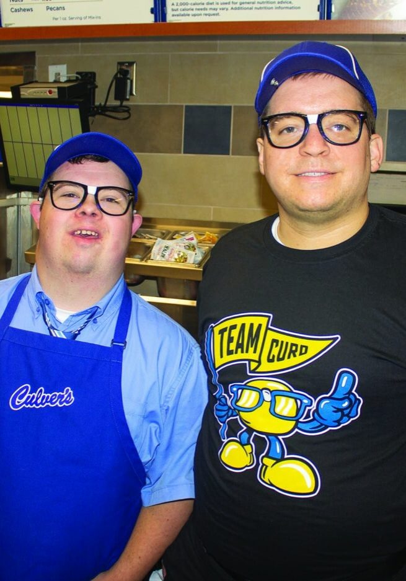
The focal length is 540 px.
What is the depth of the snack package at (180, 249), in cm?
233.4
